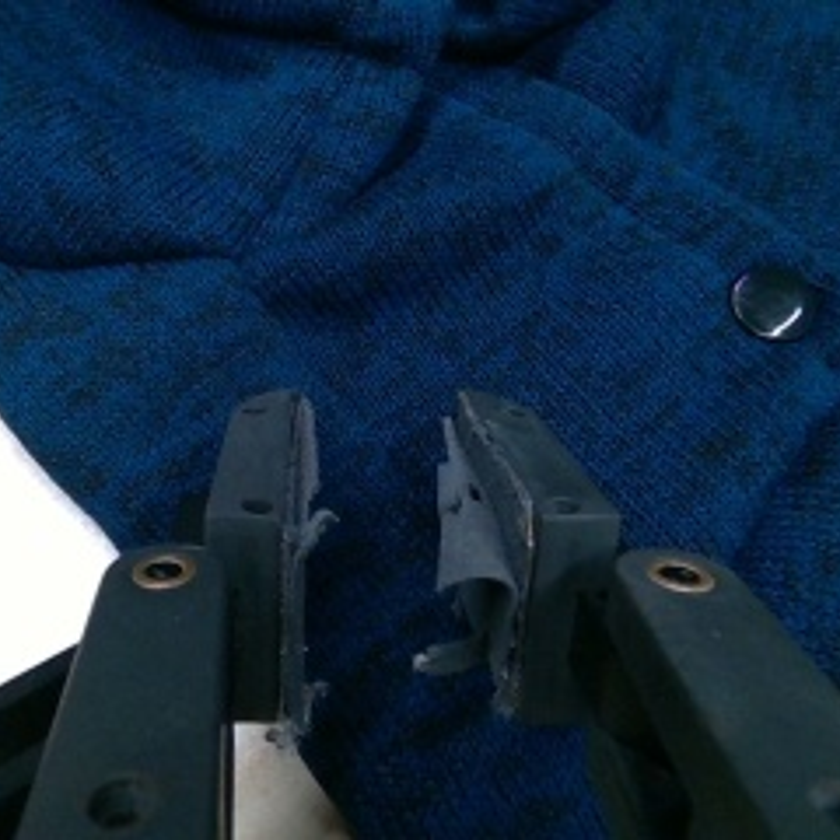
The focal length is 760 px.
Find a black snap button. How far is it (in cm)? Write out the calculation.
Position in the image: (771, 302)
Edges: (744, 273), (801, 330)
Size in the image = √((801 − 744)² + (330 − 273)²) = 81 px
Actual size ≈ 1.3 cm
Depth = focal length × actual size / size in the image = 760 × 1.3 / 81 = 12.2 cm
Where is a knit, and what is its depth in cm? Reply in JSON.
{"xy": [449, 211], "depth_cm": 12.2}
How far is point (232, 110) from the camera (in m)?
0.139
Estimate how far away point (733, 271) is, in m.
0.126
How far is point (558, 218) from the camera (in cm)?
12.2
